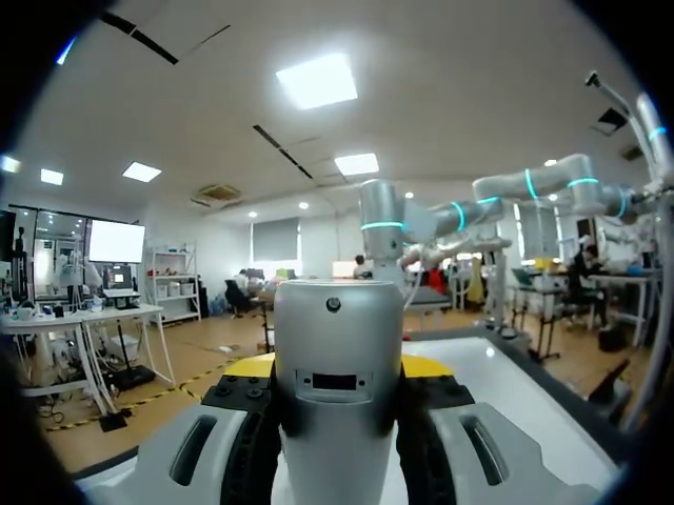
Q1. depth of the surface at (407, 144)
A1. It's roughly 265 centimeters from the lens.

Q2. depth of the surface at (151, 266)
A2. It's roughly 320 centimeters from the lens.

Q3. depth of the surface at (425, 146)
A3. It's roughly 267 centimeters from the lens.

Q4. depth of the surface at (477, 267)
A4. It's roughly 374 centimeters from the lens.

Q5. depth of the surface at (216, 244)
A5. It's roughly 492 centimeters from the lens.

